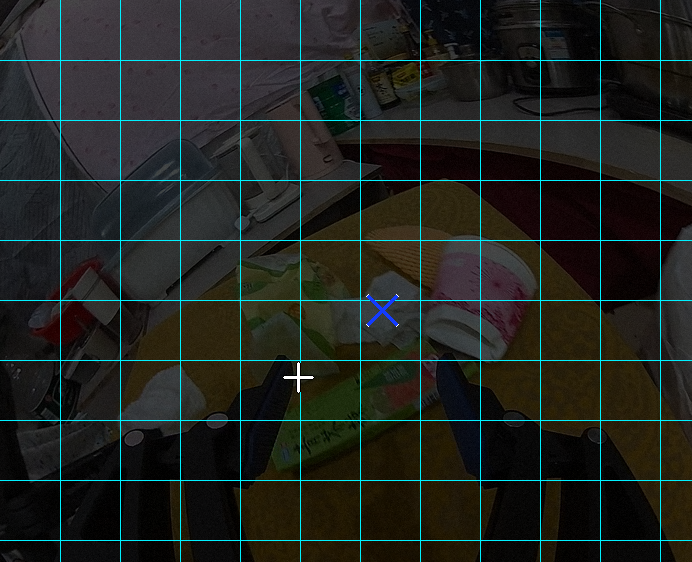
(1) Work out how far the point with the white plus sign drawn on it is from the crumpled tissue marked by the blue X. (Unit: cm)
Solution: approximately 9.5 cm
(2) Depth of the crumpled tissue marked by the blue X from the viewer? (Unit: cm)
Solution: approximately 24.3 cm
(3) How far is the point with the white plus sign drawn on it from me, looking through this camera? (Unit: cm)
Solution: approximately 25.5 cm
